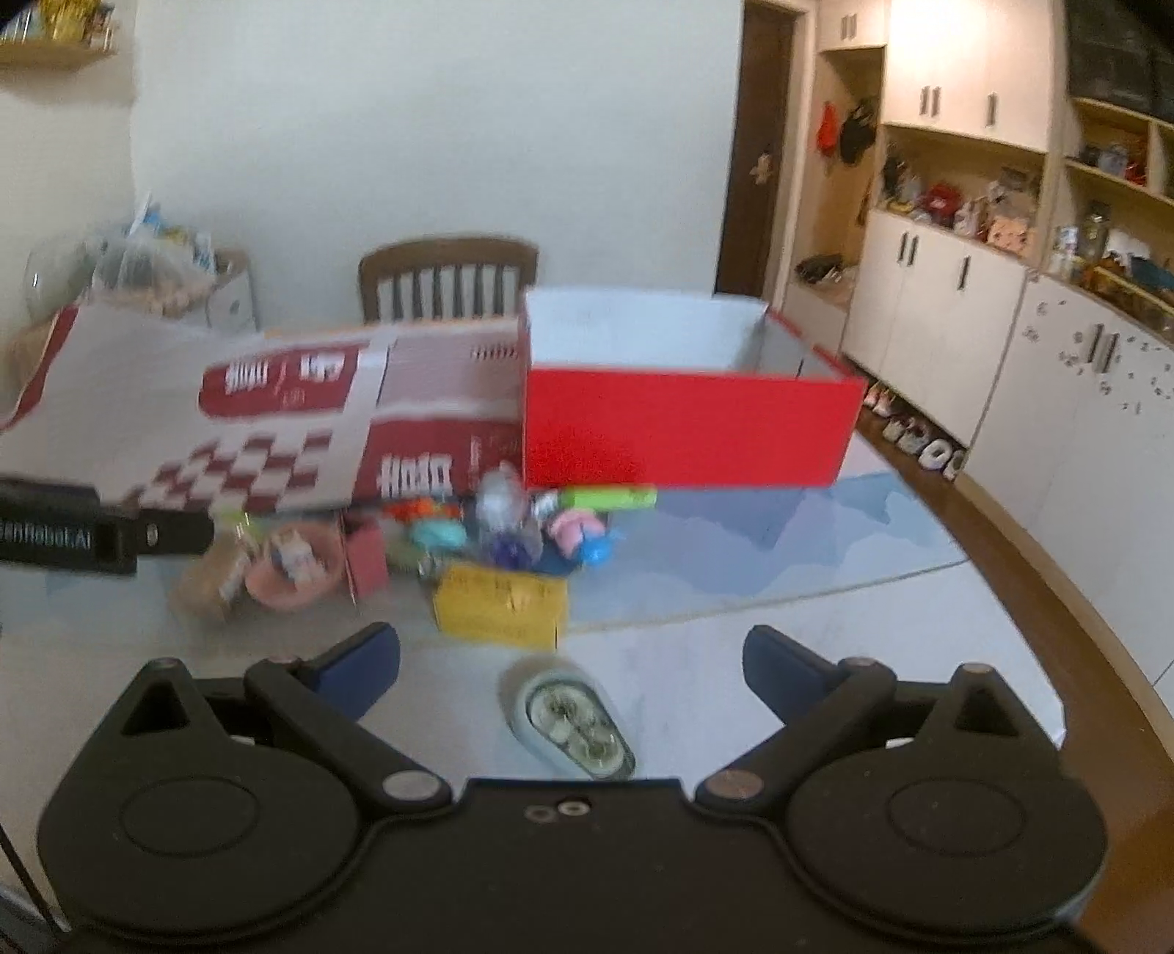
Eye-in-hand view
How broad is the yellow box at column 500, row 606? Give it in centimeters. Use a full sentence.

The physical width of the yellow box at column 500, row 606 comes out to 4.1 cm.

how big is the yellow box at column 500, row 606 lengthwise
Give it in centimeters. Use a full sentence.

At full length, the yellow box at column 500, row 606 measures close to 7.6 cm.

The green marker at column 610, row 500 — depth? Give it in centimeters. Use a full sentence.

The z-distance from the camera to the green marker at column 610, row 500 is 39.6 cm.

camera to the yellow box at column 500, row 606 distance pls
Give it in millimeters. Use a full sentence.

Relative to the camera, the yellow box at column 500, row 606 sits at a depth of 299 mm.

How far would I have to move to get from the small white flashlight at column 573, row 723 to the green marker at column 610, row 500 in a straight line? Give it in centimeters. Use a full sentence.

A string stretched from the small white flashlight at column 573, row 723 to the green marker at column 610, row 500 would measure 17.9 cm.

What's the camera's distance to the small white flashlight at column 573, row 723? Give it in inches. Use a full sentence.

The small white flashlight at column 573, row 723 is at a depth of 10.2 in.

